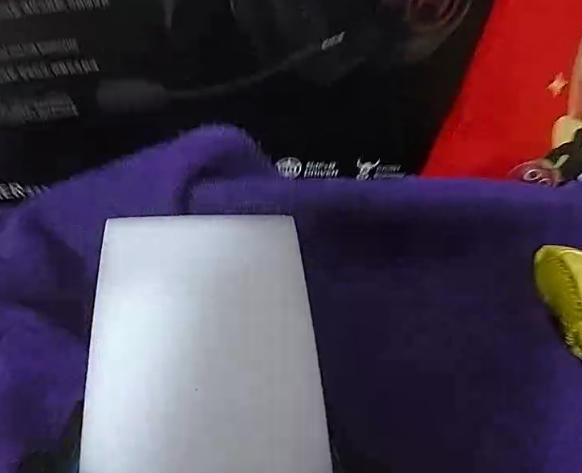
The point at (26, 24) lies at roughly 13.1 cm from the camera.
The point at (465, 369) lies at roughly 17.6 cm from the camera.
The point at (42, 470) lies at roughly 7.4 cm from the camera.
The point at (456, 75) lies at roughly 17.9 cm from the camera.
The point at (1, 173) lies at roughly 17.4 cm from the camera.
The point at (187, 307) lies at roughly 10.3 cm from the camera.
